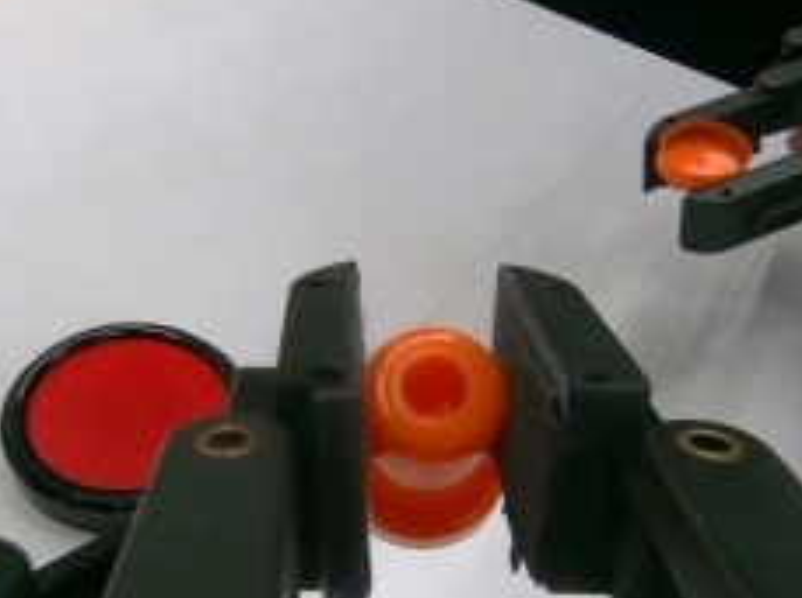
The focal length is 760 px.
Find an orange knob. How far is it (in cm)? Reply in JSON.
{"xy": [432, 379], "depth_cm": 10.2}
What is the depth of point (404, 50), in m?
0.41
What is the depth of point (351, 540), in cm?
8.5
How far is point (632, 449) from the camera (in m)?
0.08
